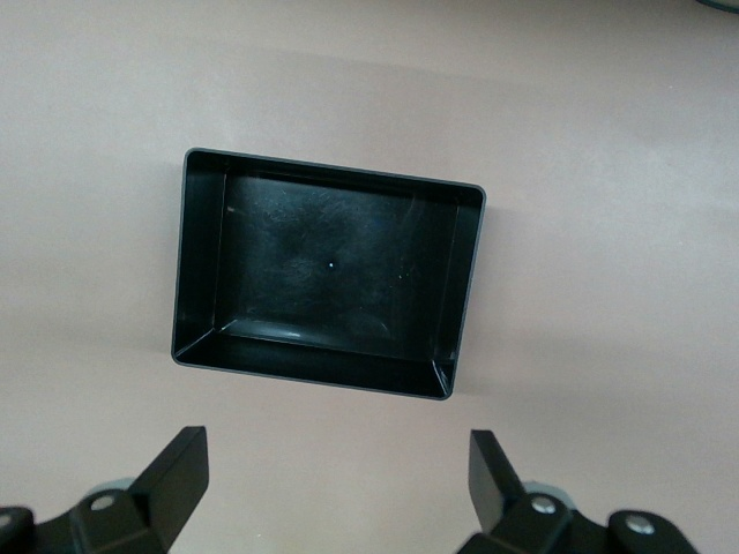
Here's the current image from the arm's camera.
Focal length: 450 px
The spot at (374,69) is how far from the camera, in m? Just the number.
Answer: 0.545
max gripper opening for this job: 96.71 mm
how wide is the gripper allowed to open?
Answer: the gripper can open up to 96.71 mm.
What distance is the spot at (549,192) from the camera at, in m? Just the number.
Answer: 0.560
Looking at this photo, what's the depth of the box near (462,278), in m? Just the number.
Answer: 0.526
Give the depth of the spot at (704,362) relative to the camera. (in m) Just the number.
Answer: 0.585
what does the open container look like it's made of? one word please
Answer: plastic
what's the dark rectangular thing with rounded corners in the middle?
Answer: an empty black tray
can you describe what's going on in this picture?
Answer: an empty black tray sits slightly tilted on a plain pale surface, seen from above. two black gripper fingers poke in from the bottom corners, and a bit of some other object just shows at the top right.
